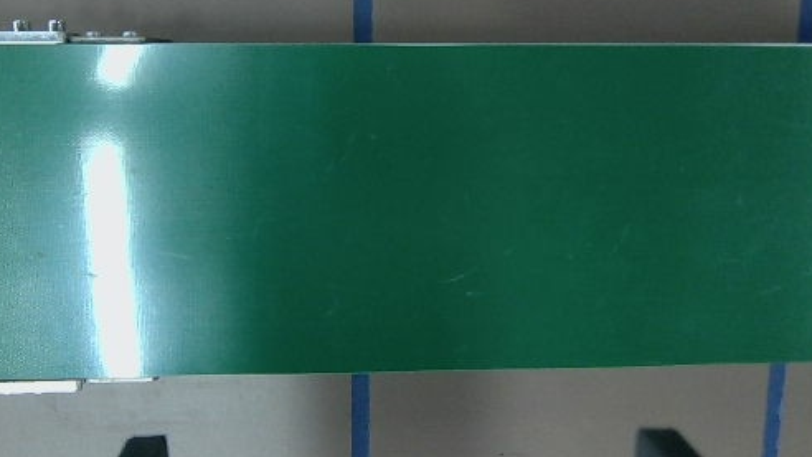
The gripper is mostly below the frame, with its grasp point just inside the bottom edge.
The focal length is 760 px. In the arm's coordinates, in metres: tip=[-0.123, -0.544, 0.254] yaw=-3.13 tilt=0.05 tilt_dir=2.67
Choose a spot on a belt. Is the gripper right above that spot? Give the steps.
Belt: pixel (382, 208)
Spot straight below the gripper: (345, 248)
Gap right in the image ≈ 0.017 m
Gap up in the image ≈ 0.018 m
Image right, in the arm's axes = (cos(yaw), sin(yaw)) = (cos(-3.13), sin(-3.13)) = (-1.000, -0.012)
Image up, in the arm's axes = (-sin(yaw), cos(yaw)) = (0.012, -1.000)
Move = gap right × image right + gap up × image up = 0.017 × (-1.000, -0.012) + 0.018 × (0.012, -1.000) = (-0.017, -0.018) m
Target = tip + move = (-0.123, -0.544) + (-0.017, -0.018) = (-0.140, -0.562) m
Distance to move = √((-0.017)² + (-0.018)²) = 0.025 m
Lined up (within 0.02 m)? 0.025 ≥ 0.02, so no
